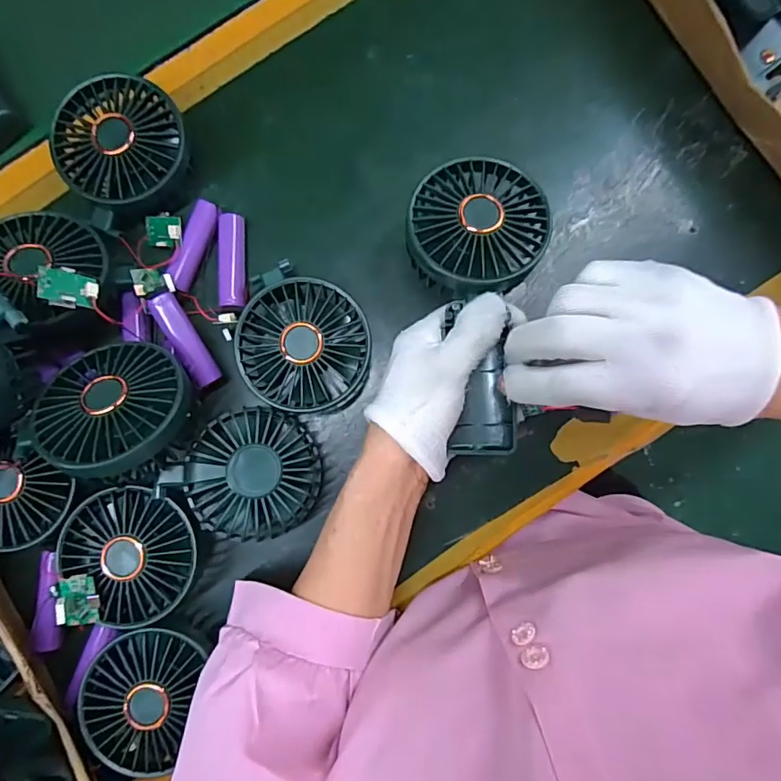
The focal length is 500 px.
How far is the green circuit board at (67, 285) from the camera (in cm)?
29.5
